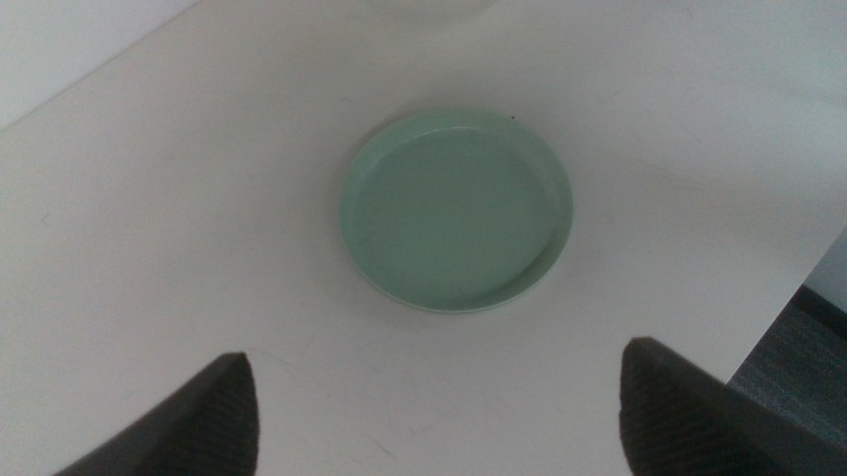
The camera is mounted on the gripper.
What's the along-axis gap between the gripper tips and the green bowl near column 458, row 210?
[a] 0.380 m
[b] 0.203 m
a
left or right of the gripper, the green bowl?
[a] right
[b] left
a
